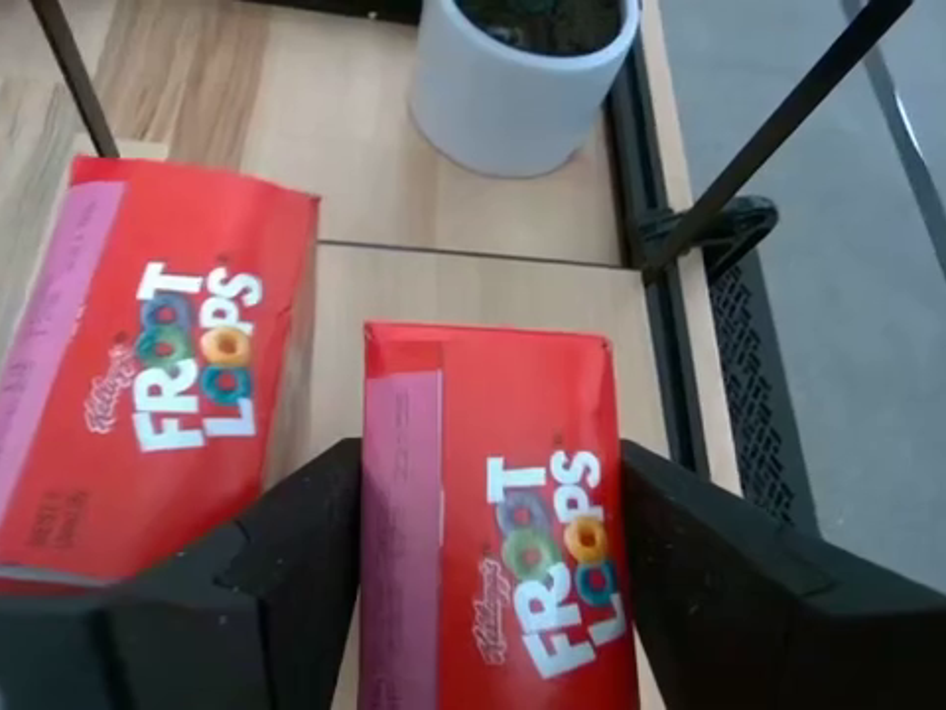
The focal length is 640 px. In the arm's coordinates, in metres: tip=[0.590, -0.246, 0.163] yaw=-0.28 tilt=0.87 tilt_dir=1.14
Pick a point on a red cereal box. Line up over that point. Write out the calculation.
Red cereal box: at (511, 533)
Where the gripper would land: (486, 467)
Gap right in the picture: about -0.001 m
Gap up in the picture: about -0.015 m
Picture right, in the arm's axes = (cos(yaw), sin(yaw)) = (cos(-0.28), sin(-0.28)) = (0.961, -0.276)
Picture up, in the arm's axes = (-sin(yaw), cos(yaw)) = (0.276, 0.961)
Move = gap right * picture right + gap up * picture up = -0.001 * (0.961, -0.276) + (-0.015) * (0.276, 0.961) = (-0.005, -0.014) m
Goal = tip + move = (0.590, -0.246) + (-0.005, -0.014) = (0.585, -0.260) m
Distance to move = sqrt((-0.005)^2 + (-0.014)^2) = 0.015 m
Lined up already (within 0.02 m)? 0.015 < 0.02, so yes
